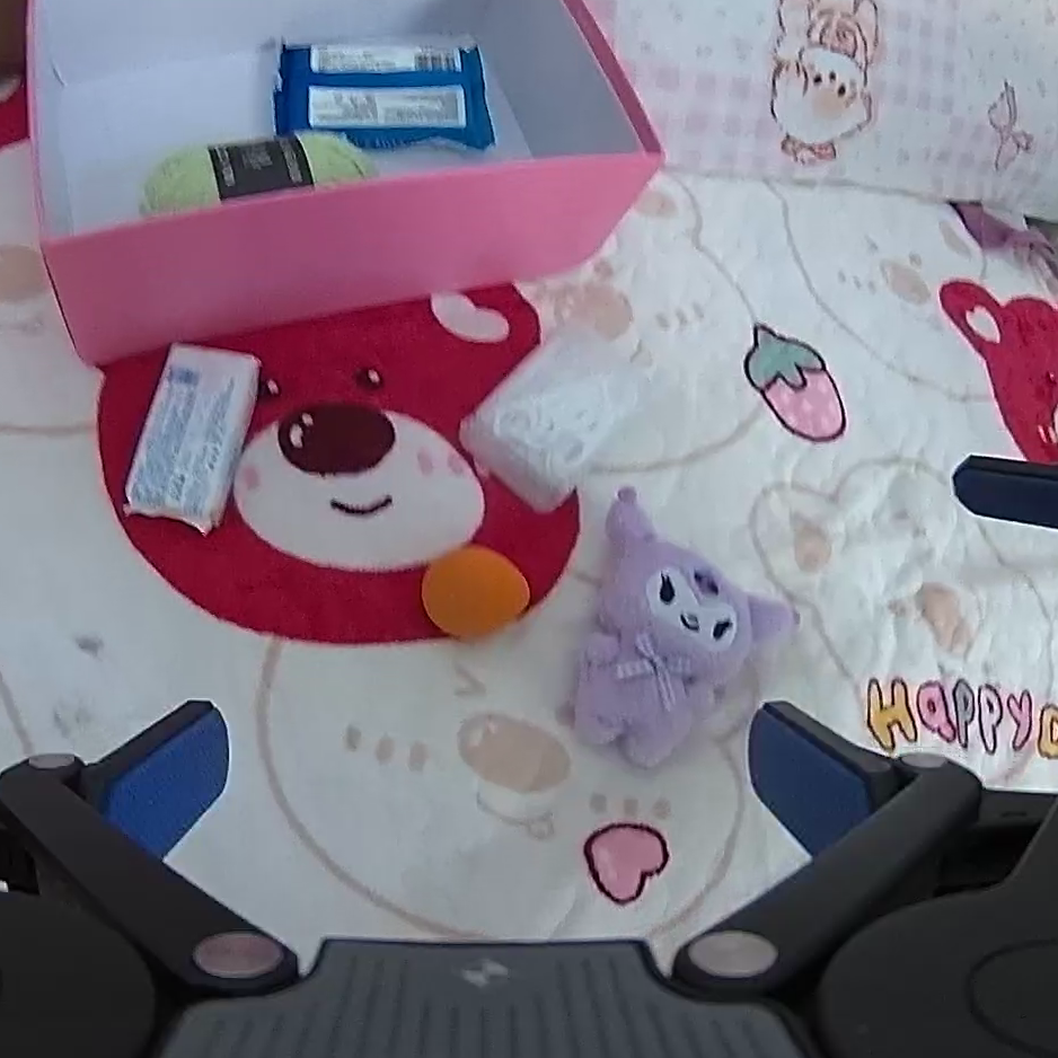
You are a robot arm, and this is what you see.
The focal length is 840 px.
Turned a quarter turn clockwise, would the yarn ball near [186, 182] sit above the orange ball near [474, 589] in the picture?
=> Yes
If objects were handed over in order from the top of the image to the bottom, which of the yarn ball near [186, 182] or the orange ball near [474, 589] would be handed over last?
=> The orange ball
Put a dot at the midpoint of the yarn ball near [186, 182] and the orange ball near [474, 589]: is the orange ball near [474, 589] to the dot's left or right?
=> Right
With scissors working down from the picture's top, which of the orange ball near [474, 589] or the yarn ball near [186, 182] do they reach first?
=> The yarn ball
